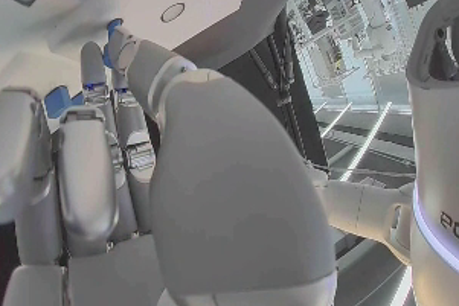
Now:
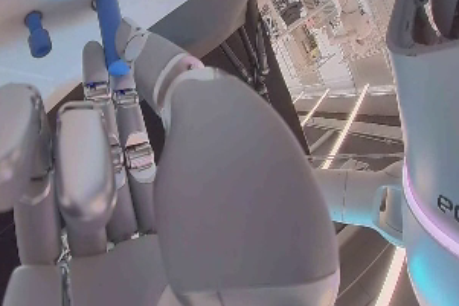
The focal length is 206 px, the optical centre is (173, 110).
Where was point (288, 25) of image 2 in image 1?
[314, 33]
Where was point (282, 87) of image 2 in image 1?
[305, 97]
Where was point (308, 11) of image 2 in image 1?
[335, 21]
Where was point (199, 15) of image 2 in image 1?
[237, 26]
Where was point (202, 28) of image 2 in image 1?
[237, 36]
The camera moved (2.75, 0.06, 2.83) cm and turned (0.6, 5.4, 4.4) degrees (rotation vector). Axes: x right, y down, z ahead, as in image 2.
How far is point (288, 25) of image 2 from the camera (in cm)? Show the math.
In image 1: (314, 33)
Lens distortion: too large to triangulate
Depth ~ 293.6 cm
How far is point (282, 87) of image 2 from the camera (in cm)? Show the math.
In image 1: (305, 97)
Lens distortion: too large to triangulate
Depth ~ 120.6 cm
